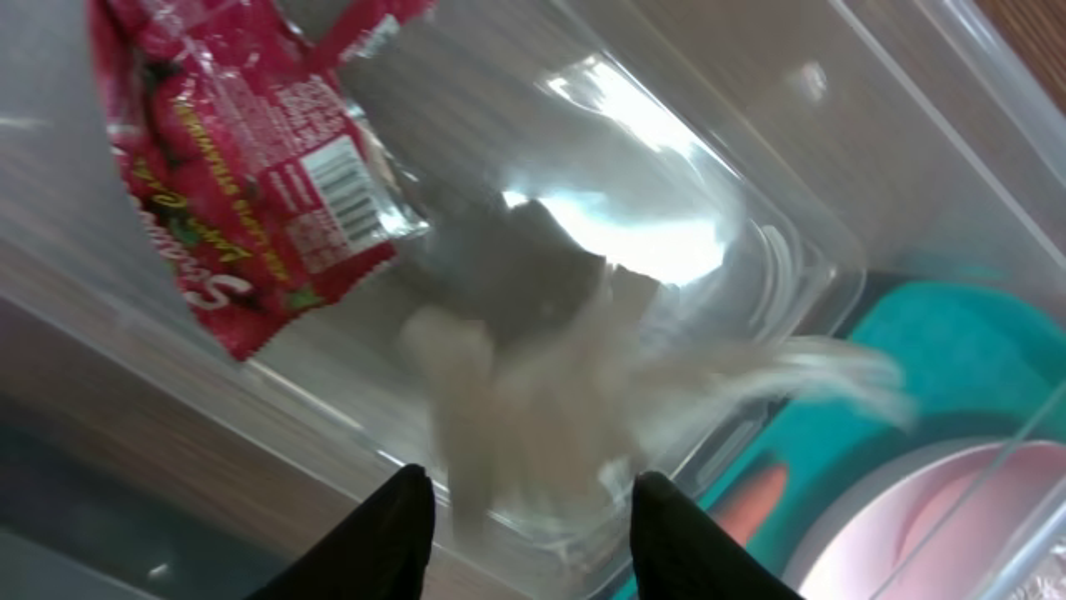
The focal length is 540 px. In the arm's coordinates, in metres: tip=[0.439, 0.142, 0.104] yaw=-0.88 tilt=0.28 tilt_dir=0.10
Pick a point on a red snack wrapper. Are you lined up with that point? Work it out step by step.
Red snack wrapper: at (260, 197)
Going straight down, the gripper lands at: (486, 329)
Gap right in the picture ≈ -0.067 m
Gap up in the picture ≈ 0.048 m
Picture right, in the arm's axes = (cos(yaw), sin(yaw)) = (cos(-0.88), sin(-0.88)) = (0.637, -0.771)
Picture up, in the arm's axes = (-sin(yaw), cos(yaw)) = (0.771, 0.637)
Move = gap right × picture right + gap up × picture up = -0.067 × (0.637, -0.771) + 0.048 × (0.771, 0.637) = (-0.006, 0.082) m
Target = tip + move = (0.439, 0.142) + (-0.006, 0.082) = (0.433, 0.224) m
Distance to move = √((-0.006)² + 0.082²) = 0.082 m
Lined up (within 0.02 m)? 0.082 ≥ 0.02, so no
